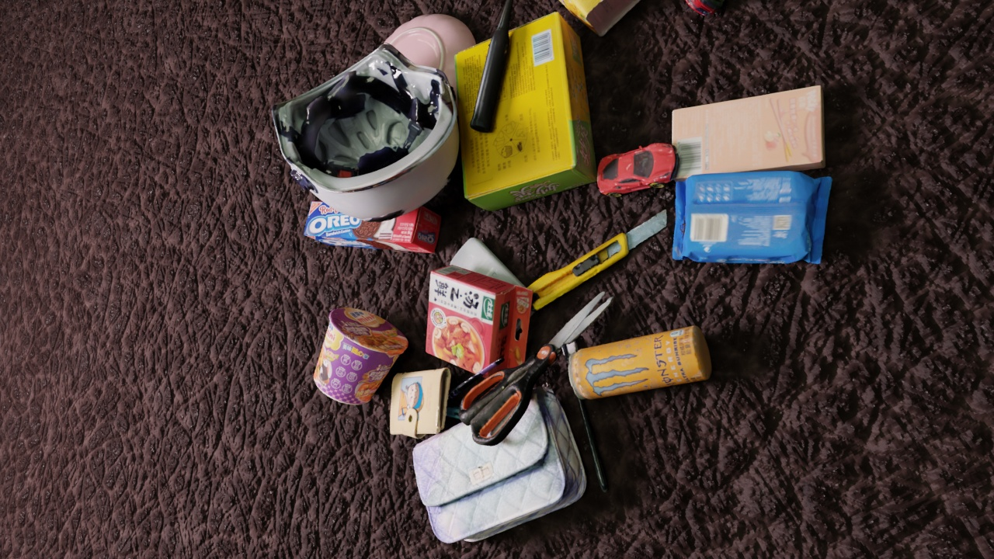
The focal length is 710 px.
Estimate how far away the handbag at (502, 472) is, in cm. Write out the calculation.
Opposite edges: (420, 499), (574, 438)
Real span ≈ 19.3 cm
Span in pixels = sqrt((574 - 420)^2 + (499 - 438)^2) = 166 px
Depth = focal length * real span / span in pixels = 710 * 19.3 / 166 = 82.5 cm
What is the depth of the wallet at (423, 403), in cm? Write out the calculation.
Opposite edges: (420, 370), (420, 438)
Real span ≈ 8.6 cm
Span in pixels = 438 - 370 = 68 px
Depth = focal length * real span / span in pixels = 710 * 8.6 / 68 = 89.8 cm
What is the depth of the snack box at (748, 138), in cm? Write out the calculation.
Opposite edges: (671, 143), (823, 126)
Real span ≈ 16.6 cm
Span in pixels = sqrt((823 - 671)^2 + (143 - 126)^2) = 153 px
Depth = focal length * real span / span in pixels = 710 * 16.6 / 153 = 77.0 cm
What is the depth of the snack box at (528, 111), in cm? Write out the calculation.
Opposite edges: (525, 24), (525, 202)
Real span ≈ 22.4 cm
Span in pixels = 202 - 24 = 178 px
Depth = focal length * real span / span in pixels = 710 * 22.4 / 178 = 89.3 cm
